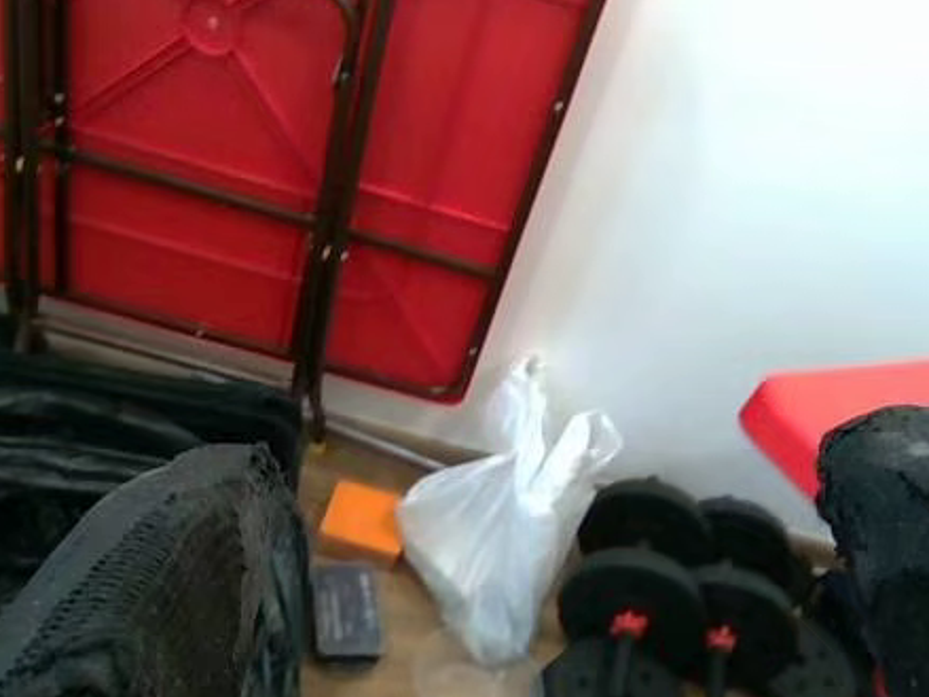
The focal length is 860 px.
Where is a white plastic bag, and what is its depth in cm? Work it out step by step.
Location: (487, 526)
Opposite edges: (441, 604), (593, 411)
Size in the image = √((593 − 441)² + (604 − 411)²) = 246 px
True size ≈ 34.2 cm
Depth = focal length × true size ÷ size in the image = 860 × 34.2 ÷ 246 = 119.6 cm
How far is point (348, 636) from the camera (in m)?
1.125
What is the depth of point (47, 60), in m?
1.016
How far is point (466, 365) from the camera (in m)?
1.255
